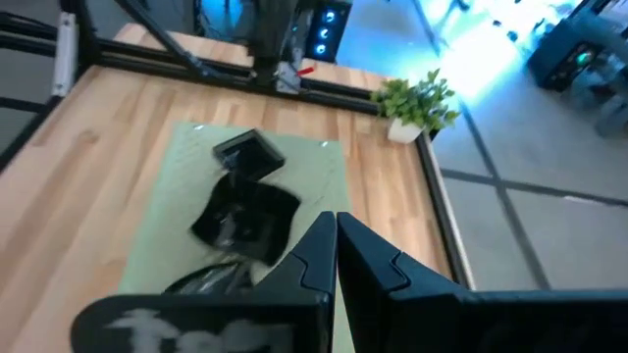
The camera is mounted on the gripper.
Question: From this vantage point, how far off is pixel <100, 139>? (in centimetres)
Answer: It's about 55.6cm away.

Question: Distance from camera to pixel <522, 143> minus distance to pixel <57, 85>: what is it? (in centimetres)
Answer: Around 179.8cm deeper.

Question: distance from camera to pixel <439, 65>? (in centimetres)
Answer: I'd say 295.7cm.

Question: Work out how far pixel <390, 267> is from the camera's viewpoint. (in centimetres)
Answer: That's 6.9cm.

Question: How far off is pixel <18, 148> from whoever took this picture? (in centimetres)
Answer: 51.0cm from the camera.

